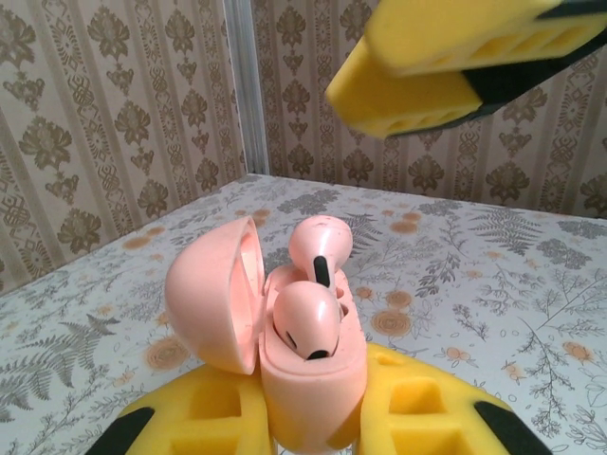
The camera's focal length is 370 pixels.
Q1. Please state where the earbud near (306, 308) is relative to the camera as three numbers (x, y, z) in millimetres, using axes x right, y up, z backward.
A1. [0, -14, -65]

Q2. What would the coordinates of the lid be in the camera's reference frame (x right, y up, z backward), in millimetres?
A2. [-15, -10, -61]

